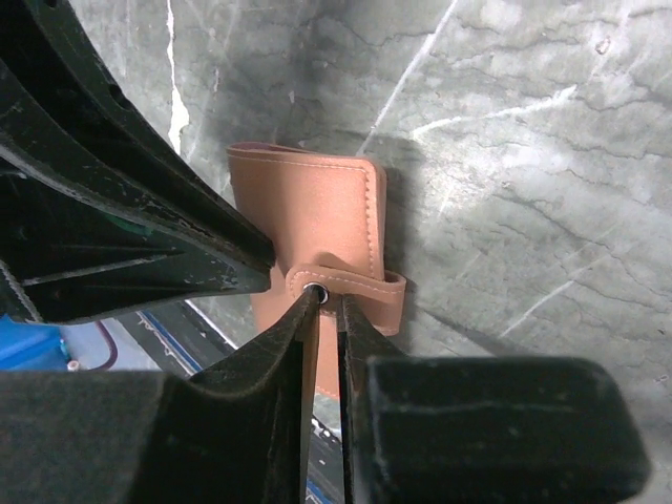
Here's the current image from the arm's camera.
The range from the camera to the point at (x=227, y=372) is 7.7 cm.
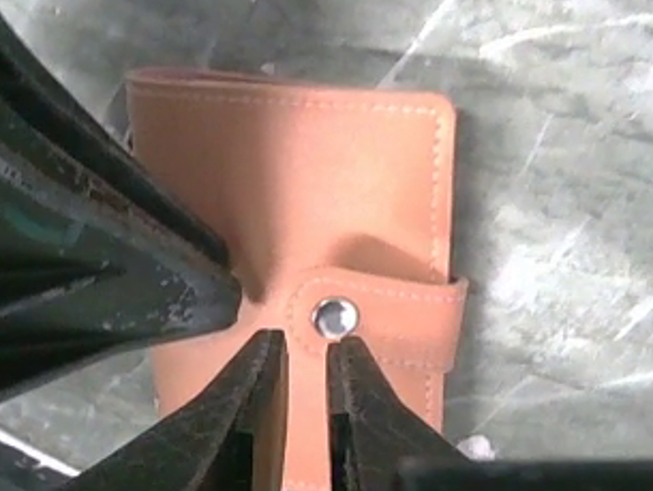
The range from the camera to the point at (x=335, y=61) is 19.0 cm.
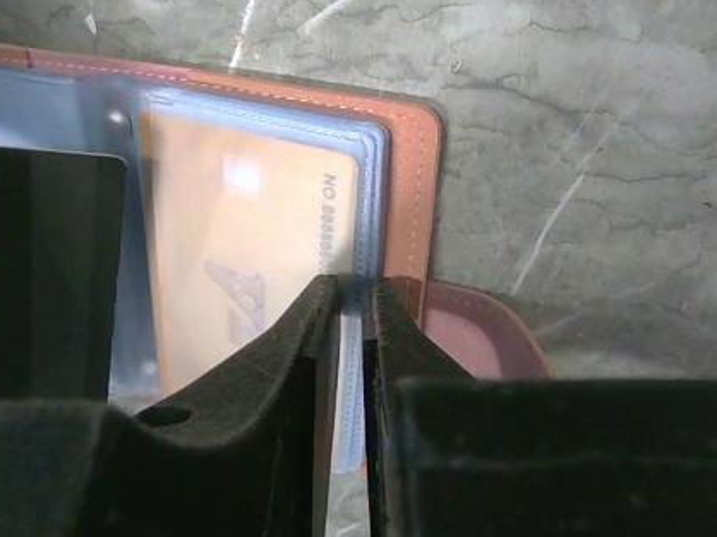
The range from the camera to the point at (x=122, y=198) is 15.9 cm.
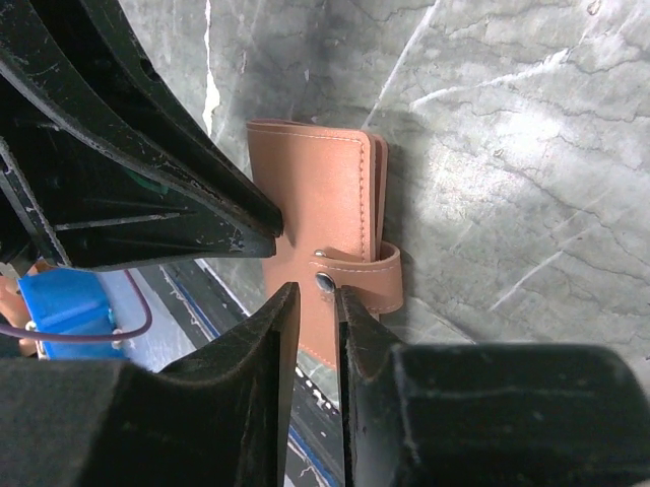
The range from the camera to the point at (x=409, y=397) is 3.1 cm.
